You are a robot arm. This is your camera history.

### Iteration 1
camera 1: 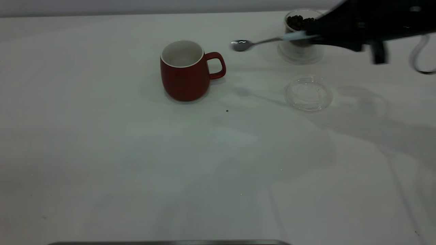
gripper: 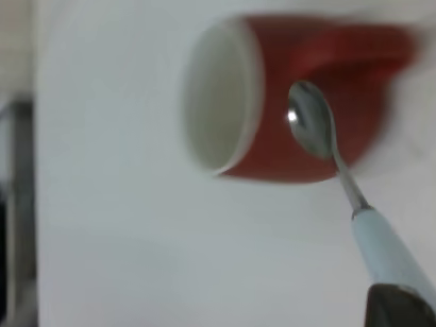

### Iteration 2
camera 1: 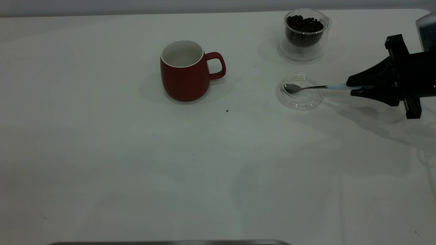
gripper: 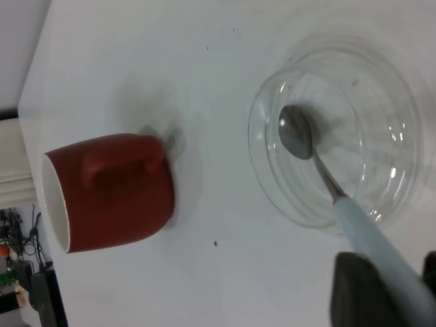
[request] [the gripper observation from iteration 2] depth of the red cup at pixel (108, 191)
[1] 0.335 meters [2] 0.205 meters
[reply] 1
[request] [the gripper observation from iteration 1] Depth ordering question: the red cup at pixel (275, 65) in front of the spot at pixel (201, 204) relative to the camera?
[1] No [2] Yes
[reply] 2
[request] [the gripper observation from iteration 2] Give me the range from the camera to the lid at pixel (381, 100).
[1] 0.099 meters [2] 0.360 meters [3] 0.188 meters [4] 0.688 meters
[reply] 3
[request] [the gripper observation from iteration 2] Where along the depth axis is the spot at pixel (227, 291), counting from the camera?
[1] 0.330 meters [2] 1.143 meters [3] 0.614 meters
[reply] 1
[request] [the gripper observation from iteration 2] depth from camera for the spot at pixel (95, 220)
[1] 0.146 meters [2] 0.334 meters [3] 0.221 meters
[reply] 2
